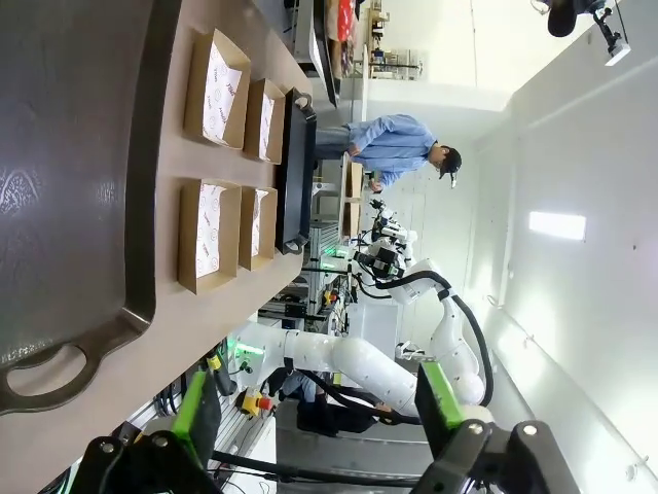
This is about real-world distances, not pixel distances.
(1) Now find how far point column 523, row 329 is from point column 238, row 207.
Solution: Around 3.49 metres.
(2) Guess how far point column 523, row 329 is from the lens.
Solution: I'd estimate 3.25 metres.
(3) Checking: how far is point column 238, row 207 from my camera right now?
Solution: 0.56 metres.
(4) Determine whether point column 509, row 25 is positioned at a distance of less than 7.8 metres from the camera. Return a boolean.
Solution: True
